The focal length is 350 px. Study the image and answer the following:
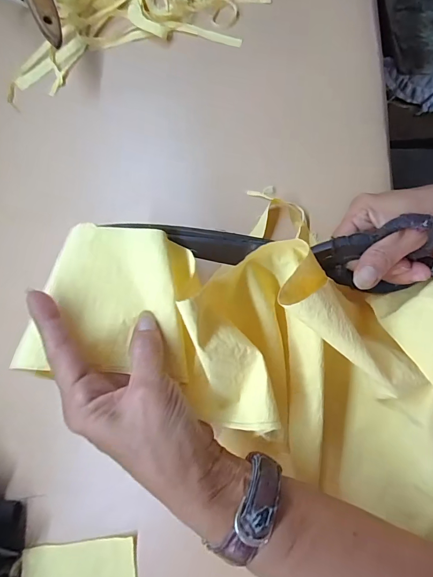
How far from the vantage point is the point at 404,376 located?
8.86 inches

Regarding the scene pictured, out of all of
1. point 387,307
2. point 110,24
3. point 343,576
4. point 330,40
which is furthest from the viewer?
point 110,24

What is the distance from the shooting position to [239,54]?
1.127 ft

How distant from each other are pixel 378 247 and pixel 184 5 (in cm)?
32.4

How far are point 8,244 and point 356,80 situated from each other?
1.279 feet

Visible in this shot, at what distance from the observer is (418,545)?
0.21 metres

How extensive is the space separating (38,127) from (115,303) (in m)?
0.25

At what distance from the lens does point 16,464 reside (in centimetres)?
32.9

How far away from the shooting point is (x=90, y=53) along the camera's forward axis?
0.37 meters

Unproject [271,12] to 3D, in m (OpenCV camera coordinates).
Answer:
(0.059, -0.289, 0.338)

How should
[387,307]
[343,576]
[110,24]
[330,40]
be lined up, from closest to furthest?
[343,576] → [387,307] → [330,40] → [110,24]

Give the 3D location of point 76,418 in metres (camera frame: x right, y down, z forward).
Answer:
(-0.071, 0.067, 0.205)

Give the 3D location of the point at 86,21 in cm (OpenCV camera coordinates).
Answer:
(-13.3, -28.1, 36.7)

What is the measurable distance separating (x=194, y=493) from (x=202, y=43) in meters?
0.39

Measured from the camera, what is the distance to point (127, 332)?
0.780 feet

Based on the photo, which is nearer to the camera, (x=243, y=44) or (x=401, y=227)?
(x=401, y=227)

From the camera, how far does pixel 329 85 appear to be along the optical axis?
0.34 m

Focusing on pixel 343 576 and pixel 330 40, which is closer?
pixel 343 576

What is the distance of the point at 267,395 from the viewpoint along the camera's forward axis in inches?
8.54

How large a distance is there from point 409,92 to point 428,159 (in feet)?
1.92

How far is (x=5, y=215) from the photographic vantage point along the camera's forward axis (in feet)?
1.25

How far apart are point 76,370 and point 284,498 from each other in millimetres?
139
